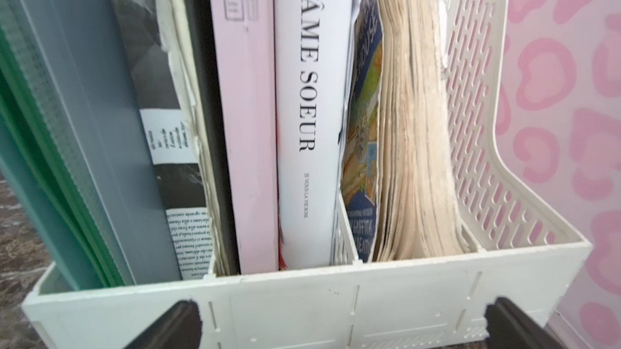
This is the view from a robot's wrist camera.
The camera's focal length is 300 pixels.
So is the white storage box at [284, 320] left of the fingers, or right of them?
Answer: left
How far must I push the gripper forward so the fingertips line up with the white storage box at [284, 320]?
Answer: approximately 0.052 metres
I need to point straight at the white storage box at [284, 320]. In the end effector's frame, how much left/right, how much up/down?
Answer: 0.033 metres left and 0.075 metres down
